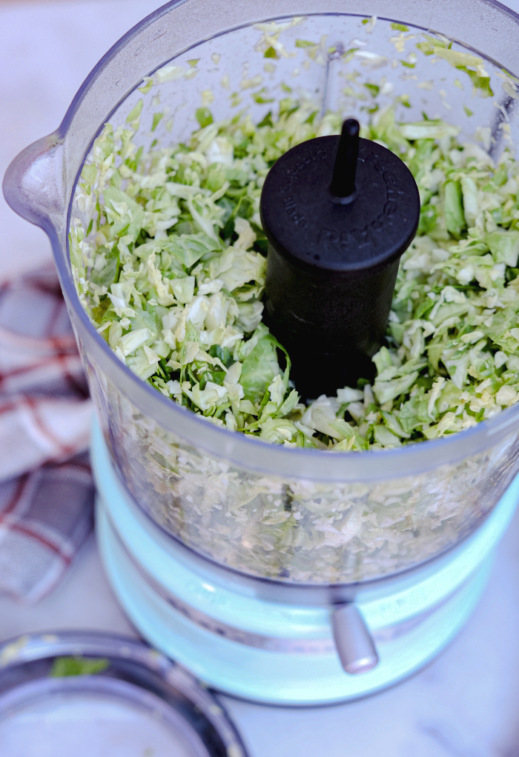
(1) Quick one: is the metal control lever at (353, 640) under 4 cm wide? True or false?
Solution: True.
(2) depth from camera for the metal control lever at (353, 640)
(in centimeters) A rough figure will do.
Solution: 50 cm.
